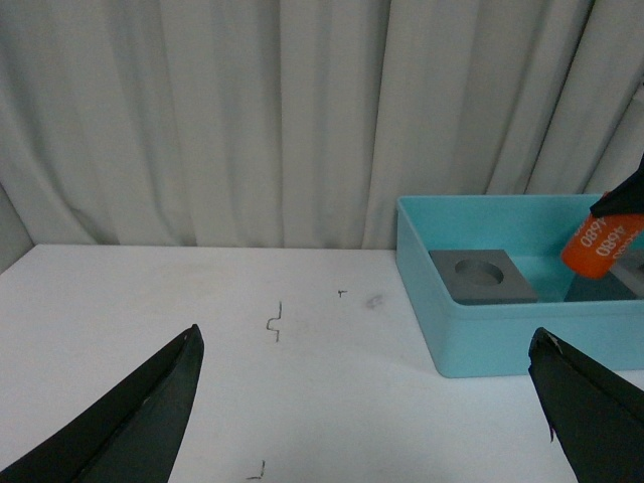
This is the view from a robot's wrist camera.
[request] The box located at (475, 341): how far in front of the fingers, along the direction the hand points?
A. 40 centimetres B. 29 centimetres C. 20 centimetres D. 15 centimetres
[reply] C. 20 centimetres
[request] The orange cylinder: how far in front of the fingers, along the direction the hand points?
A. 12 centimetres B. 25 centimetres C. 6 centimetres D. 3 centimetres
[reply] B. 25 centimetres
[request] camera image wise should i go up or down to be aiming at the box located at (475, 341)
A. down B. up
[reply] A. down
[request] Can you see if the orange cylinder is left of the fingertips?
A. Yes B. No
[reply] B. No
